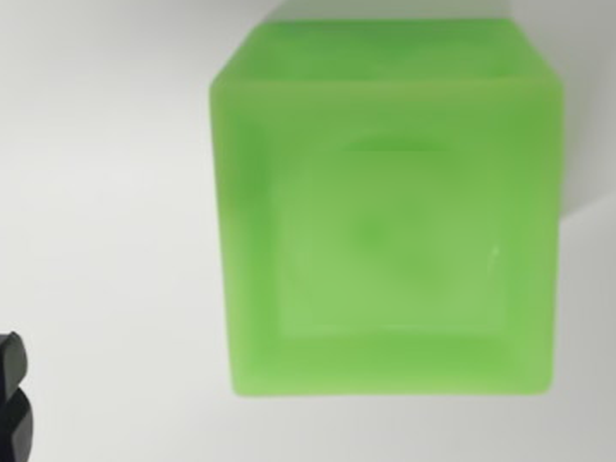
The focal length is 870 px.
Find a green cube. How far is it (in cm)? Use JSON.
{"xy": [386, 150], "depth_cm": 13.4}
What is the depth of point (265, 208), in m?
0.137
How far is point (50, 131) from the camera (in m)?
0.188
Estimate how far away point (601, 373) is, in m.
0.205
